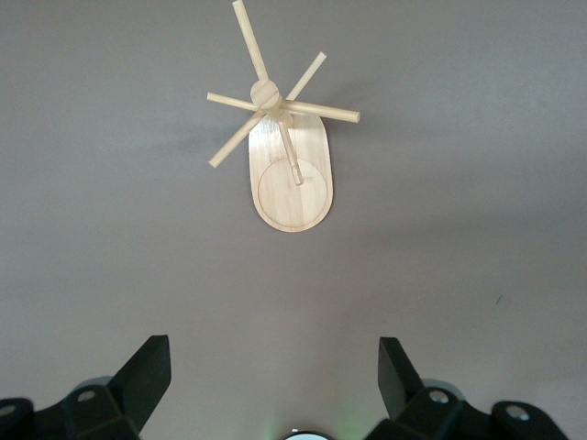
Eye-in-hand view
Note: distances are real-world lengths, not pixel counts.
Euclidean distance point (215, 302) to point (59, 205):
13.0 inches.
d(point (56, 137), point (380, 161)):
22.0 inches.
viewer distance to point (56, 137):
24.0 inches.
